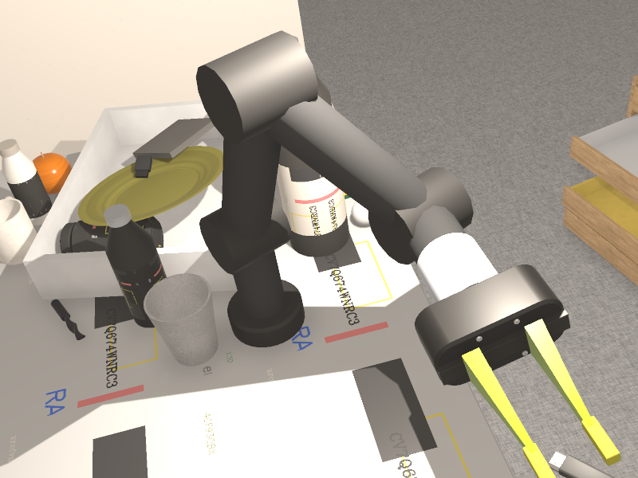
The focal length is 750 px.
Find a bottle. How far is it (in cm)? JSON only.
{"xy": [25, 182], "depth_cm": 115.6}
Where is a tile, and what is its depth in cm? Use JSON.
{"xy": [175, 138], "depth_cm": 121.3}
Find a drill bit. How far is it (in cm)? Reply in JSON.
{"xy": [66, 319], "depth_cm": 101.4}
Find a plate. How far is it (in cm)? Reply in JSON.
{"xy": [155, 188], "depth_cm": 113.1}
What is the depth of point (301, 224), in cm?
102.5
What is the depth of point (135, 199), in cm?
111.7
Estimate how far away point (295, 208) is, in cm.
101.0
